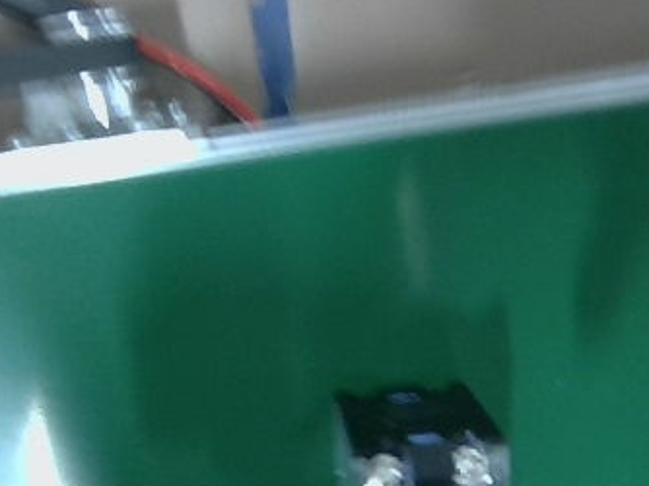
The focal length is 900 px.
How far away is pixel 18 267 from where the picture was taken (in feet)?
0.682

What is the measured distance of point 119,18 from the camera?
10.92 inches

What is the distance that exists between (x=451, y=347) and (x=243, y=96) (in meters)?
0.114

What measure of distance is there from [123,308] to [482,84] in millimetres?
145

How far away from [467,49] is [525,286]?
4.02 inches

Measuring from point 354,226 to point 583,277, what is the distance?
0.188 ft

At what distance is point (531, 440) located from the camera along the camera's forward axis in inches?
9.07

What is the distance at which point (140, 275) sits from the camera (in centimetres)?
21.2

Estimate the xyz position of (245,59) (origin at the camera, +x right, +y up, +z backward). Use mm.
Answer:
(-25, 58, -287)

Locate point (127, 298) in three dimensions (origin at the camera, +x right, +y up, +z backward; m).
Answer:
(-0.047, -0.013, -0.212)

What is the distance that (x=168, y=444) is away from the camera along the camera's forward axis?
22.1 cm

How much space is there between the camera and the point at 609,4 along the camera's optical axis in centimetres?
29.3

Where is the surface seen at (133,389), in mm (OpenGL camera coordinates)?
(-47, -36, -217)

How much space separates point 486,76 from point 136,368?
0.151 m

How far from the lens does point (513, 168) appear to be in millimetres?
215

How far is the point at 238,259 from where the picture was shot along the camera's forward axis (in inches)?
8.42

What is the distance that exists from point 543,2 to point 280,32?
0.084 metres

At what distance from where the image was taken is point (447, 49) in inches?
11.49
